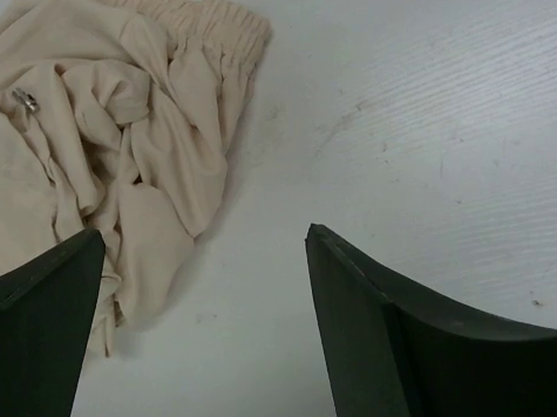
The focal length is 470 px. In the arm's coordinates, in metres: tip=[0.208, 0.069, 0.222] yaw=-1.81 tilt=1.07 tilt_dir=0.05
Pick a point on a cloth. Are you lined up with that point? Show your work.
Cloth: at (136, 73)
Spot straight below the gripper: (345, 235)
Gap right in the image ≈ -0.136 m
Gap up in the image ≈ 0.123 m
Image right, in the arm's axes = (cos(yaw), sin(yaw)) = (cos(-1.81), sin(-1.81)) = (-0.237, -0.972)
Image up, in the arm's axes = (-sin(yaw), cos(yaw)) = (0.972, -0.237)
Move = gap right × image right + gap up × image up = -0.136 × (-0.237, -0.972) + 0.123 × (0.972, -0.237) = (0.152, 0.103) m
Target = tip + move = (0.208, 0.069) + (0.152, 0.103) = (0.360, 0.172) m
Distance to move = √(0.152² + 0.103²) = 0.184 m
Lined up (within 0.02 m)? 0.184 ≥ 0.02, so no
